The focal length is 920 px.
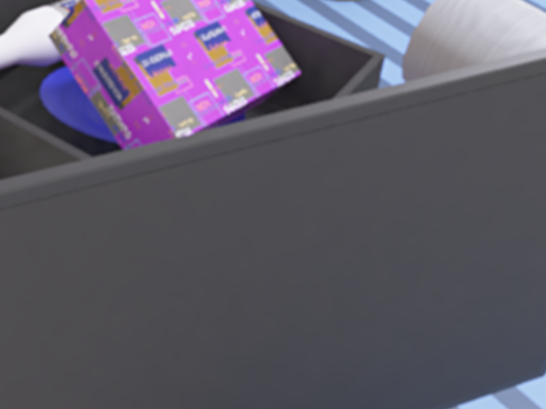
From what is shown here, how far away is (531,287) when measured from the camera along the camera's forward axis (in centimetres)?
60.5

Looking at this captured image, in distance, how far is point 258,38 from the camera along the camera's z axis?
3.059ft

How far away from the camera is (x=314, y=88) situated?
1000 millimetres

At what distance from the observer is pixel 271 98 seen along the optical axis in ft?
3.43

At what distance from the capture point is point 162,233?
16.22 inches

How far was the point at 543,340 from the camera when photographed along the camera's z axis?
67.0 centimetres

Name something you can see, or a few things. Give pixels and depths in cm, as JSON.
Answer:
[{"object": "box", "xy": [172, 51], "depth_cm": 83.7}]
